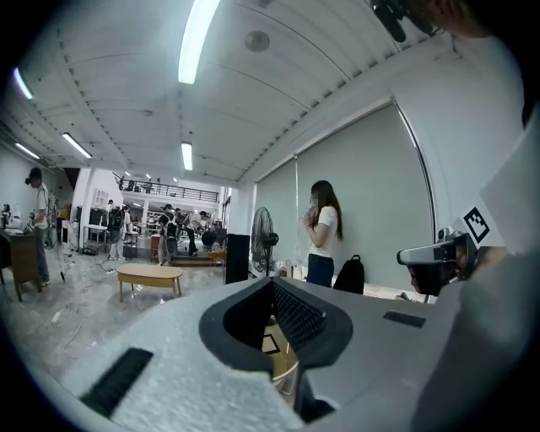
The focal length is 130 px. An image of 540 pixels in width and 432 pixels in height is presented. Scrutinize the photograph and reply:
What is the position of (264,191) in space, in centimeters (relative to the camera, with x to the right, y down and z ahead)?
(-12.3, -58.2, 325.7)

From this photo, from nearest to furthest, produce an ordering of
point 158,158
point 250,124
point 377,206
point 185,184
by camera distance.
point 377,206 < point 250,124 < point 158,158 < point 185,184

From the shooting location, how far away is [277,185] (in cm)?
278.6

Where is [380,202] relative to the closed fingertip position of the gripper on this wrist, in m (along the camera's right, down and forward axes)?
(1.112, -0.177, 0.922)

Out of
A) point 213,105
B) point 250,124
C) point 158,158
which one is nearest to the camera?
point 213,105

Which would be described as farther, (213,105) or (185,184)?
(185,184)

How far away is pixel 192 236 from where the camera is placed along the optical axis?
354.6 centimetres

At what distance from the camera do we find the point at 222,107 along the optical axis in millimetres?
1526

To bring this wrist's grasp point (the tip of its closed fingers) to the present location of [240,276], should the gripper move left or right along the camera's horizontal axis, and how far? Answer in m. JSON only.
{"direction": "left", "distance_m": 0.527}

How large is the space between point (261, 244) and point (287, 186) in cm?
136.2

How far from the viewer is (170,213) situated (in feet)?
9.271

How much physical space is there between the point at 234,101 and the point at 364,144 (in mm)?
1828

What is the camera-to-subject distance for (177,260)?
9.869 feet

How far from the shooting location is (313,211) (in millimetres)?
1077

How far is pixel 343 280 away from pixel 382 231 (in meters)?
0.627

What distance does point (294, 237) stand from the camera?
211.8 cm

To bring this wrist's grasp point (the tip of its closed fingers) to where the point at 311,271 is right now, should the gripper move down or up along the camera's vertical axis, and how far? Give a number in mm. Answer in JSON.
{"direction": "down", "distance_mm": 408}

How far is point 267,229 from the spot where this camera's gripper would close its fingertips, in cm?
138.9

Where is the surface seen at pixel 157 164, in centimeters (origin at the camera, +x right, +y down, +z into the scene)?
(-341.3, -151.1, 299.3)

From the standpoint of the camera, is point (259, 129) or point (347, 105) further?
point (259, 129)

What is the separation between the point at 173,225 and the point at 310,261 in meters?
3.304

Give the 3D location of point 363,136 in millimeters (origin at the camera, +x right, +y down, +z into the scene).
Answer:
(1136, -947, 1186)

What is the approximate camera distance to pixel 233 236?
6.958 ft

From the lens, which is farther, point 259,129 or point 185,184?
point 185,184

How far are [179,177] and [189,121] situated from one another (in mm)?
2407

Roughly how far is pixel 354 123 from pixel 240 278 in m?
2.982

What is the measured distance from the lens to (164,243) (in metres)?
2.625
